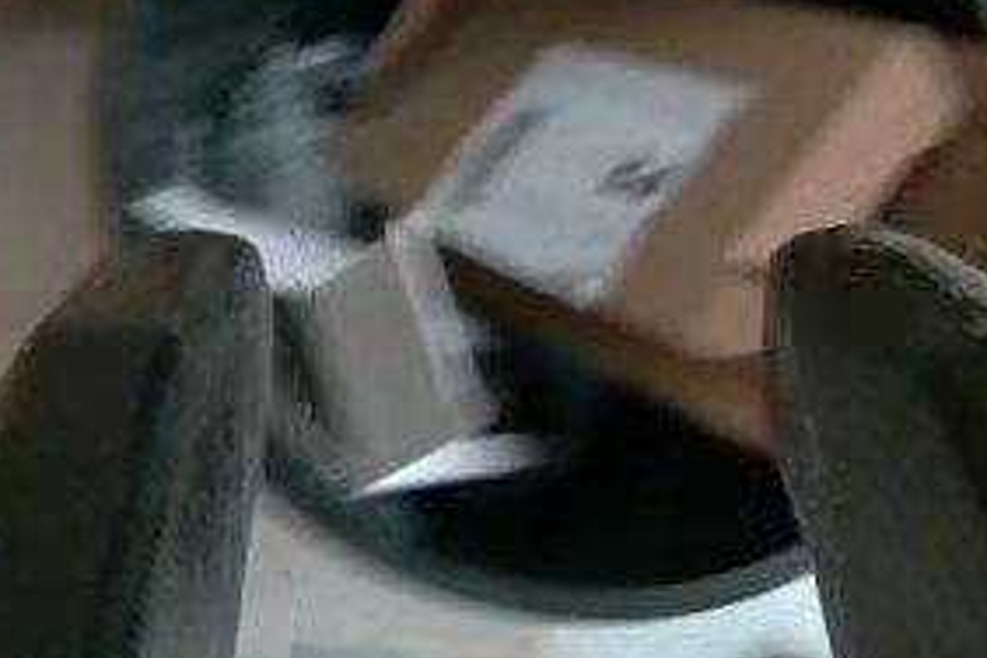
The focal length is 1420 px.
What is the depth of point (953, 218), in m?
0.449
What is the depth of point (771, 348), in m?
0.103
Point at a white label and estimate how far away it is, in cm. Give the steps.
Position in the image: (561, 176)
Edge pixels: (497, 267), (647, 61)
Size in pixels = √((647 - 497)² + (267 - 61)²) = 255 px
Physical size ≈ 9.5 cm
Distance = focal length · physical size / size in pixels = 1420 · 9.5 / 255 = 52.9 cm
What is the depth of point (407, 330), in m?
0.390
